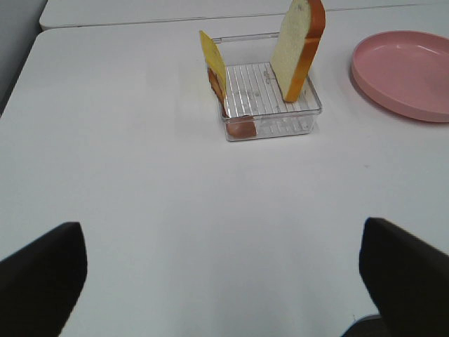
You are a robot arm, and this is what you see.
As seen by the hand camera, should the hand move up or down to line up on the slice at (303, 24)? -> Should be up.
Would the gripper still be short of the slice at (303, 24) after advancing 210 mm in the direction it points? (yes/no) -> yes
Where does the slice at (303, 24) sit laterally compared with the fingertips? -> About 113 mm to the right.
